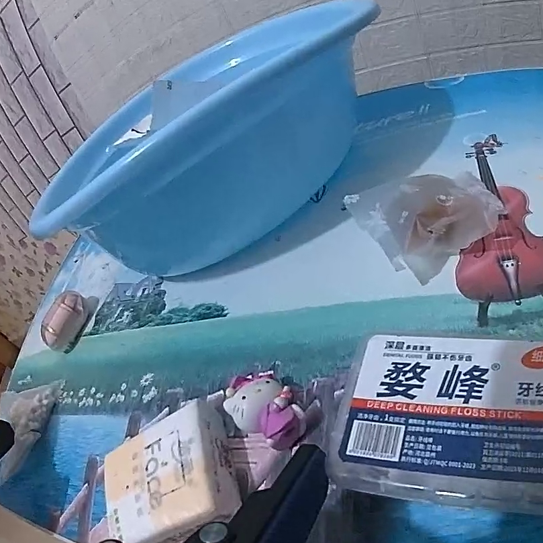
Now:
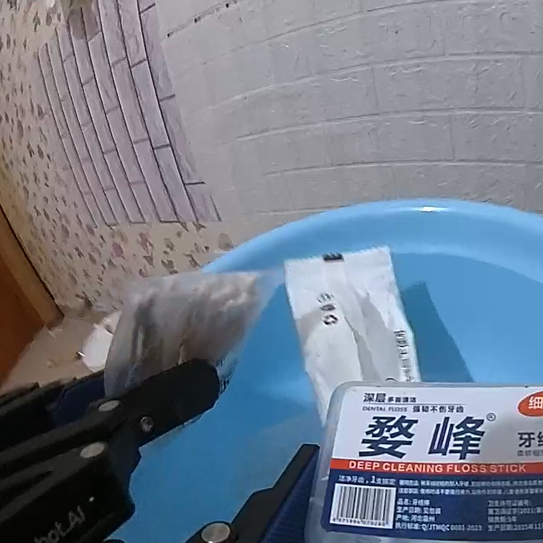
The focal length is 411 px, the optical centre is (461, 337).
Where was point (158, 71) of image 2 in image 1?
[52, 71]
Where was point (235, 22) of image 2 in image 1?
[108, 7]
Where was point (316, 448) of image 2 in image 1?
on the gripper
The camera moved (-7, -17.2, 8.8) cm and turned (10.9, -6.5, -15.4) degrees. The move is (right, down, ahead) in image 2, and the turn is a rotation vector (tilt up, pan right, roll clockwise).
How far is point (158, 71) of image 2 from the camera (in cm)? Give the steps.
Same point in image 1: (52, 71)
Lens distortion: too large to triangulate
Depth by eye ~ 46.8 cm
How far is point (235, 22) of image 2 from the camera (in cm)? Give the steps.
Same point in image 1: (108, 7)
Lens distortion: too large to triangulate
Depth by eye ~ 40.6 cm
